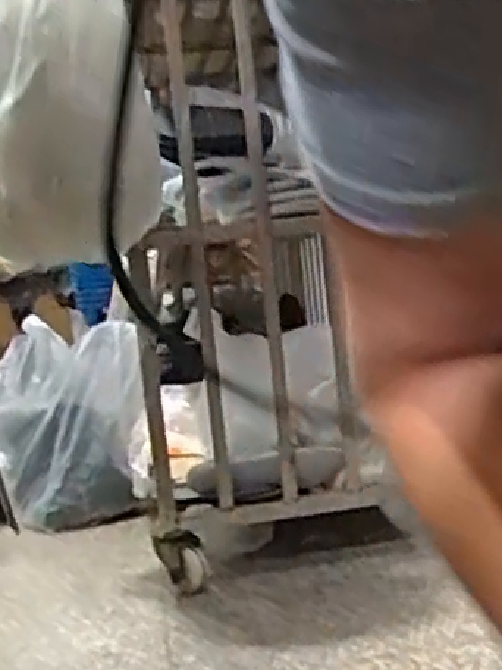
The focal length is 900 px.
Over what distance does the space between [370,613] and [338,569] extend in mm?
186

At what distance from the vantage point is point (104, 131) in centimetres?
114.2

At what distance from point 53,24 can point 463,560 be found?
96.7 cm

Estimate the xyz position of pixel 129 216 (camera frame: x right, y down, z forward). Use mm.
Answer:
(-157, -153, 1179)

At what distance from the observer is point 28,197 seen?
1095 mm

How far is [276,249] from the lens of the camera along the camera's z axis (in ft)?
4.204

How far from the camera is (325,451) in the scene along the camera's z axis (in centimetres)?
143.4

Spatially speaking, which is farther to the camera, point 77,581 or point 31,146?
point 77,581

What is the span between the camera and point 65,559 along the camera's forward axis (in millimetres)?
1609

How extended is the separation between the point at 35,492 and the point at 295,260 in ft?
2.750

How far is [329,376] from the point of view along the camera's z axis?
142.9 cm

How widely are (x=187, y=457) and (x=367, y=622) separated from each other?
22.07 inches

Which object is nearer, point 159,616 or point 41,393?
point 159,616

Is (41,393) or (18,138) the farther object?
(41,393)

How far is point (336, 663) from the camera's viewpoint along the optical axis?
1.115 metres

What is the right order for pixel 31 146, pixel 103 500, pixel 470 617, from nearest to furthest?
pixel 31 146, pixel 470 617, pixel 103 500

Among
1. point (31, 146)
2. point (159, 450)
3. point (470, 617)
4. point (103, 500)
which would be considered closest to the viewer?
point (31, 146)

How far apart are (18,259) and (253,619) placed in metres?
0.612

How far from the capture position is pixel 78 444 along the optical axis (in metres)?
1.829

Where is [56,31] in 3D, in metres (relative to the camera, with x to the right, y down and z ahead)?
(-0.232, -0.361, 1.091)

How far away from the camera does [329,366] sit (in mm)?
1439

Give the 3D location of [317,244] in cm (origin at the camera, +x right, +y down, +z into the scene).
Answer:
(10.1, -13.6, 135.8)

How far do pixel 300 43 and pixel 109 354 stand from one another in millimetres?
1671
